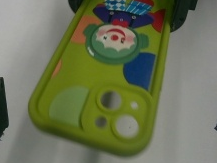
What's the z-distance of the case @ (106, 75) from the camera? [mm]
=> ~141 mm
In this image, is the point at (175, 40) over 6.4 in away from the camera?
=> yep
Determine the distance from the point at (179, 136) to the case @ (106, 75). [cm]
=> ~11.6 cm
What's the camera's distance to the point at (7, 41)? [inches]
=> ~10.2 in
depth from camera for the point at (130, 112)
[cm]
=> ~12.8 cm
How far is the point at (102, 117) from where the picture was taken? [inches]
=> ~4.9 in
